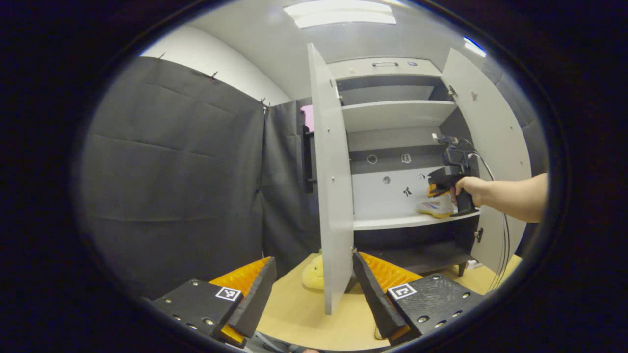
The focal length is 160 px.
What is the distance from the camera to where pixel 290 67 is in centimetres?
246.1

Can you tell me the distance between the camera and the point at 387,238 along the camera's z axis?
70.9 cm

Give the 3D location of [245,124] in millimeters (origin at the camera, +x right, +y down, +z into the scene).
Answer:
(-743, -668, 1494)

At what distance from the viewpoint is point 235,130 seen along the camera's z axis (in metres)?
1.346

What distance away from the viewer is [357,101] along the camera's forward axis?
84.7cm

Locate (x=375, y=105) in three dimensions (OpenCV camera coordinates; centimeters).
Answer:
(26.4, -36.0, 57.3)

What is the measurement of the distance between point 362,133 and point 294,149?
83.8cm

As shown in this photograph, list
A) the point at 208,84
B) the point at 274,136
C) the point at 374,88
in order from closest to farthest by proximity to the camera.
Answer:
the point at 374,88 < the point at 208,84 < the point at 274,136

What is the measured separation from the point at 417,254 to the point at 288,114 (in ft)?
6.049

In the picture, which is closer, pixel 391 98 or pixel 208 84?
pixel 391 98

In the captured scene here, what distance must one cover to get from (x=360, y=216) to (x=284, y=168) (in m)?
0.984

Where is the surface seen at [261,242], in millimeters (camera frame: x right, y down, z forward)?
(-512, 714, 1374)

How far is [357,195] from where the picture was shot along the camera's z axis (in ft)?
2.598

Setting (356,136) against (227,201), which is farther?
(227,201)

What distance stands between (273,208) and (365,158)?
1.034 m

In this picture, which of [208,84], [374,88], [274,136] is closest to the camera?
[374,88]

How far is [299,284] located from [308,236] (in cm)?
58.7

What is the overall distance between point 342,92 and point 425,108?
0.463 metres

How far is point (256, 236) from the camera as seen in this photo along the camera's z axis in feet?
4.367

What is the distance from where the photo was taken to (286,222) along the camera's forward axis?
1.391 meters

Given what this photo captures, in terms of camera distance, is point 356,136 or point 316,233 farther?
point 316,233

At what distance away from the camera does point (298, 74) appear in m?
2.700

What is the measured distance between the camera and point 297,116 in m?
1.606
